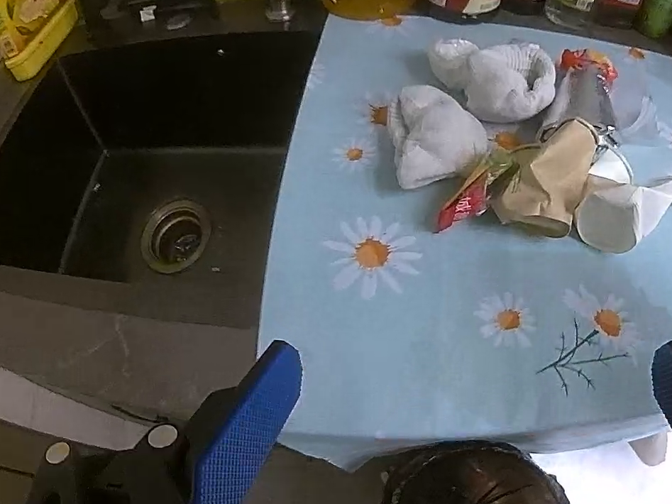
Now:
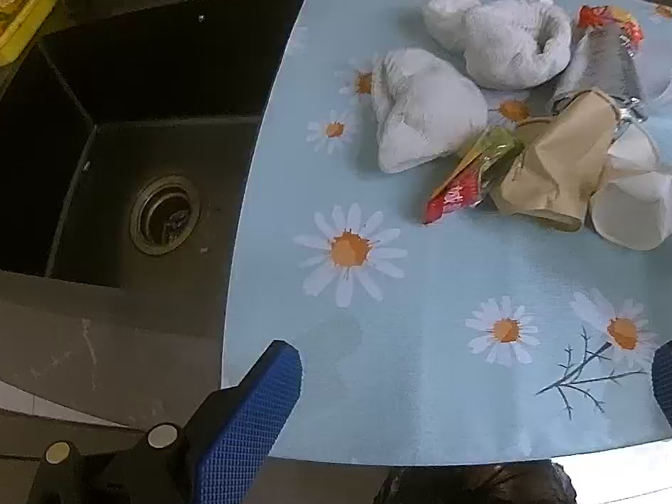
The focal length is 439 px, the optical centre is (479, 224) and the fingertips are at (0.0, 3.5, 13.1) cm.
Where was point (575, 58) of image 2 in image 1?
[559, 95]
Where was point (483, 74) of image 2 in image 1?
[482, 108]
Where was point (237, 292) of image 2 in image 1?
[272, 288]
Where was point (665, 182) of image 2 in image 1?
[638, 192]
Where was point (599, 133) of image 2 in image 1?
[582, 154]
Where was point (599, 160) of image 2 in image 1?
[582, 178]
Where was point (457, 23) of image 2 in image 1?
[459, 64]
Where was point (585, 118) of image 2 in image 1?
[570, 141]
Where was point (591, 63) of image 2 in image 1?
[572, 99]
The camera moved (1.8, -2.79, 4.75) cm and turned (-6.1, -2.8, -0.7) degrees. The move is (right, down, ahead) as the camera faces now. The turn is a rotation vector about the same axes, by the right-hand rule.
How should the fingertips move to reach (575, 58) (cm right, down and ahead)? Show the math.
In image 1: (559, 95)
Lens distortion: too large to triangulate
Estimated depth ≈ 28.6 cm
Right of the camera ≈ 6.7 cm
Down from the camera ≈ -11.6 cm
From the fingertips = (right, down, depth) - fingertips = (6.7, -11.6, 28.6) - (0.0, 3.5, 13.1) = (6.7, -15.1, 15.5) cm
Between the fingers? no
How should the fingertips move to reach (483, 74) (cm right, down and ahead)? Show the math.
In image 1: (482, 108)
Lens distortion: small
Without the rotation = (482, 108) rotated by (6.1, 2.8, 0.7) degrees = (506, 56)
Disparity in x = 506 - 483 = 23 px
Pixels from centre = 506 - 479 = 27 px
Depth = (focal length × move right - pixels from centre × move ahead) / disparity = (439 × 1.8 - 27 × 4.75) / 23 = (790.2 - 128.25) / 23 = 661.95 / 23 = 28.8 cm
Right of the camera ≈ 0.3 cm
Down from the camera ≈ -10.2 cm
From the fingertips = (right, down, depth) - fingertips = (0.3, -10.2, 28.8) - (0.0, 3.5, 13.1) = (0.3, -13.7, 15.7) cm
Between the fingers? no
